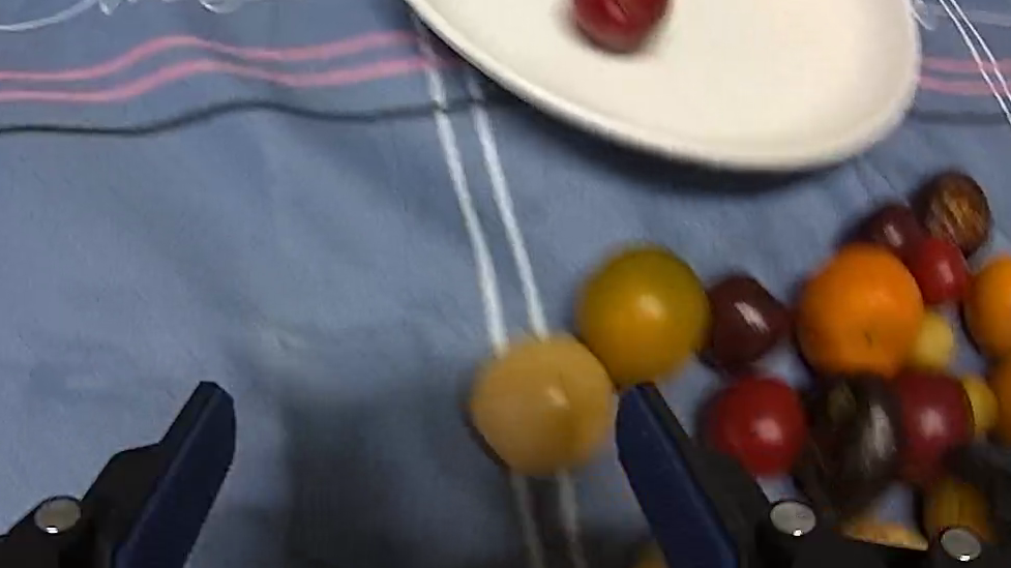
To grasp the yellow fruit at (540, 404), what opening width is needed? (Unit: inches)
roughly 1.4in
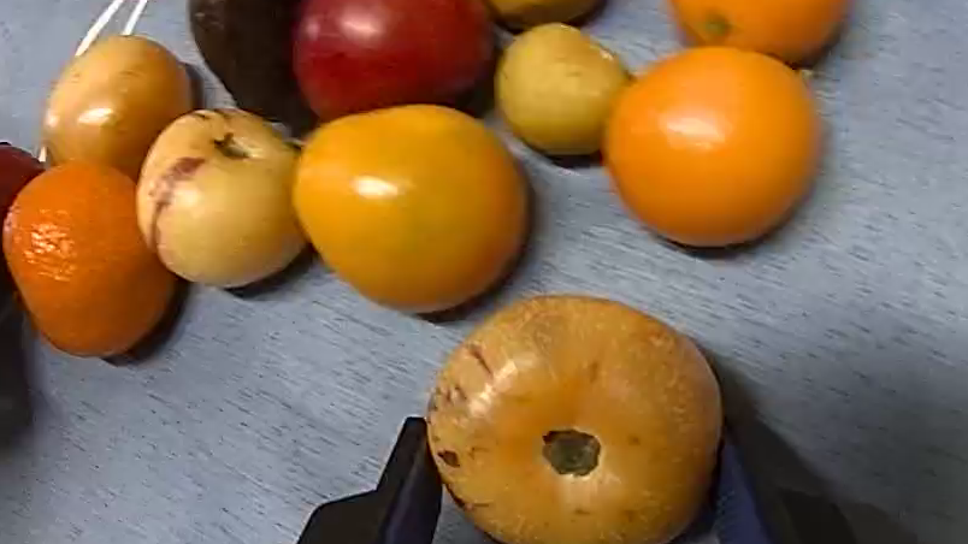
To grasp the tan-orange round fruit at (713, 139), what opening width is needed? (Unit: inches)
roughly 1.5in
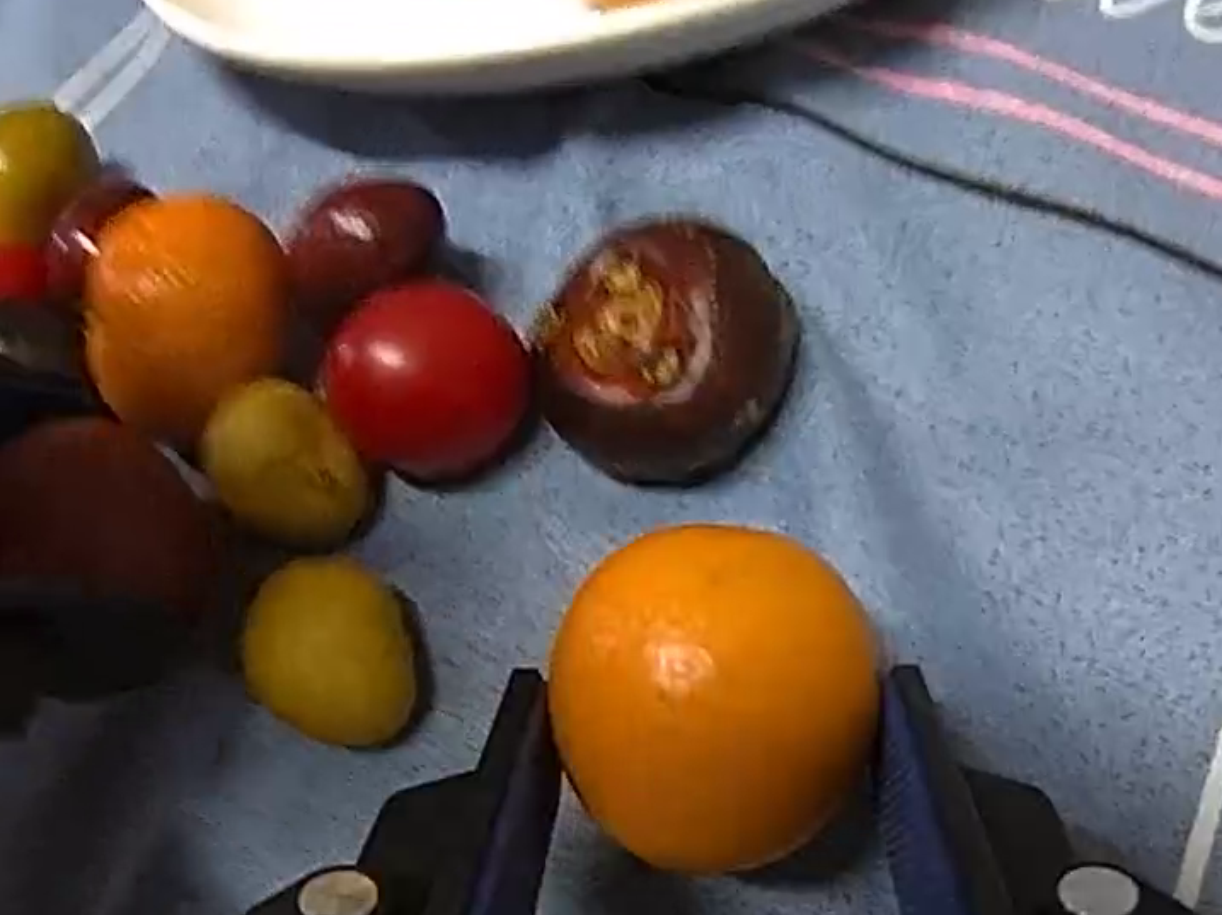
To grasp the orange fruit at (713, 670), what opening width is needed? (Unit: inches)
roughly 1.4in
